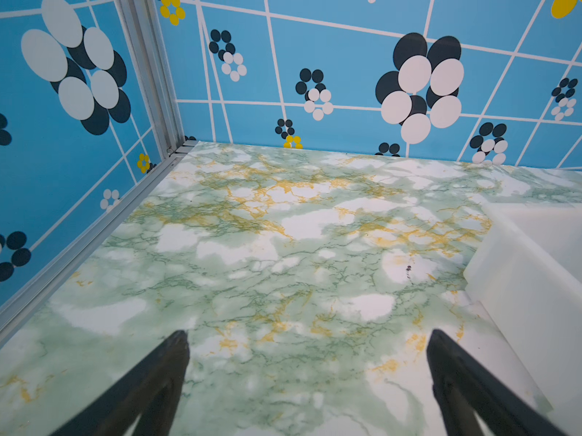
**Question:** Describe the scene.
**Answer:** A marbled green, white and gold surface sits in front of blue panels decorated with flower shapes and white lines. A white plastic container is at the right edge. Two dark, blurry gripper fingers reach in from the bottom.

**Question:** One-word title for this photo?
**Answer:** Tabletop

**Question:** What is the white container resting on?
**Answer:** The white container is resting on the marbled surface.

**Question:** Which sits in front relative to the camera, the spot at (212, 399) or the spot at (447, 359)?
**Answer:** That's the spot at (447, 359).

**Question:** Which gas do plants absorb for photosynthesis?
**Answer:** Carbon dioxide

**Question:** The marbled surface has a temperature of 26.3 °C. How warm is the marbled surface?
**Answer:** 26.3 °C

